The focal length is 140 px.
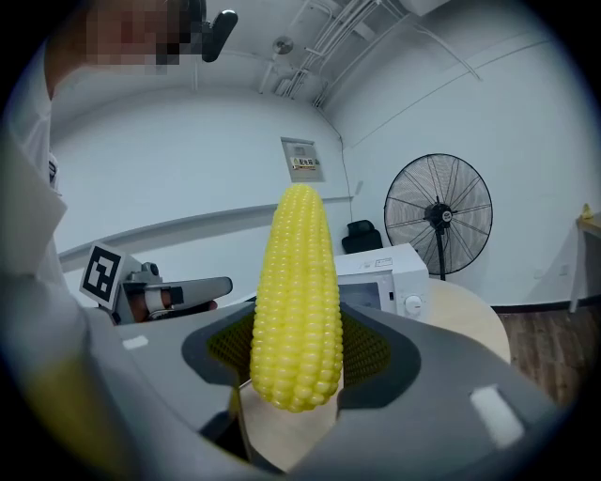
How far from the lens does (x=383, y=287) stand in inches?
12.71

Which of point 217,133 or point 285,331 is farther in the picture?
point 217,133

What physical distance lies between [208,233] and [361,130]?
200.5 cm

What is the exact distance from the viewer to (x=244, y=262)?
3.826 ft

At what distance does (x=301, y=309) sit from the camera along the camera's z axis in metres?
0.076

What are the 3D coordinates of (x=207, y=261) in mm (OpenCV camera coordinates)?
(-774, 213, 1024)

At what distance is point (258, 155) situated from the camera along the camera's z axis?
3.890ft

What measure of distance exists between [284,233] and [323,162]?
1696mm

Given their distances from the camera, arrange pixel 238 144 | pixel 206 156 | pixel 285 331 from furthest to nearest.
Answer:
pixel 238 144
pixel 206 156
pixel 285 331

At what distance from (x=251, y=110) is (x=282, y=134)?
0.457 m

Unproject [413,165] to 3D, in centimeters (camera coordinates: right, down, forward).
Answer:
(69.1, -43.2, 69.0)

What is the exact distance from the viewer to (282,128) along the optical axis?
1.340 m

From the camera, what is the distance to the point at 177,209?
841mm

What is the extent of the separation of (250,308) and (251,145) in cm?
147.2

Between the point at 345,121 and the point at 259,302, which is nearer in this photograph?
the point at 259,302

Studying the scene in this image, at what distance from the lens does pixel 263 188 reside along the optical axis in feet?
3.855

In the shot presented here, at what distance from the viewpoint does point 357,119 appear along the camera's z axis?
1.412 metres
